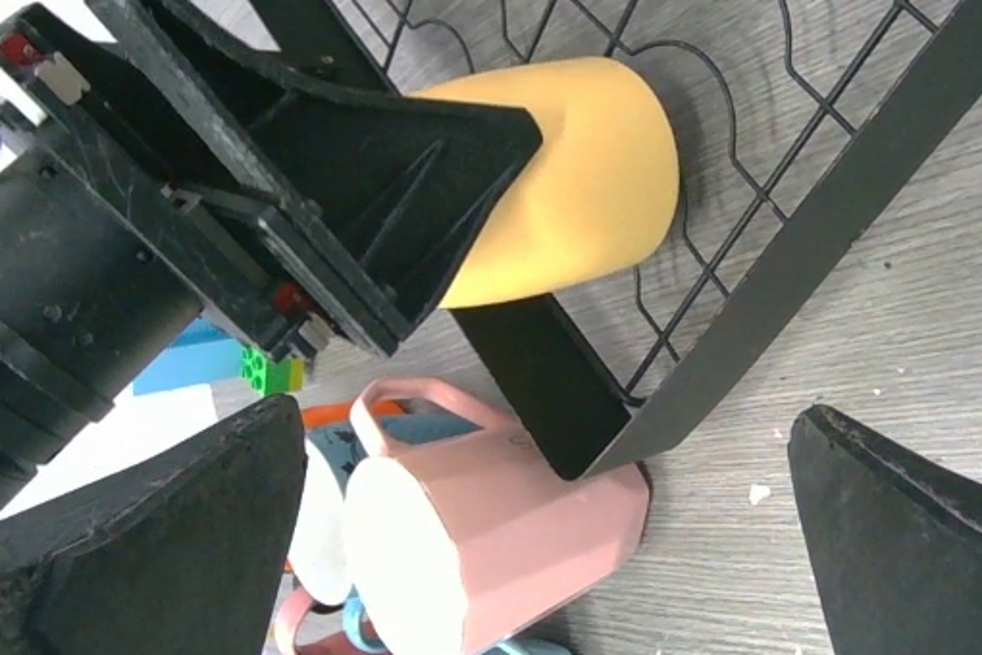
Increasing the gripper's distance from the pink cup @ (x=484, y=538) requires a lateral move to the right.
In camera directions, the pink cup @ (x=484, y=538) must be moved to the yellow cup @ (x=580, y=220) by 33 millimetres to the right, 109 millimetres up and 27 millimetres back.
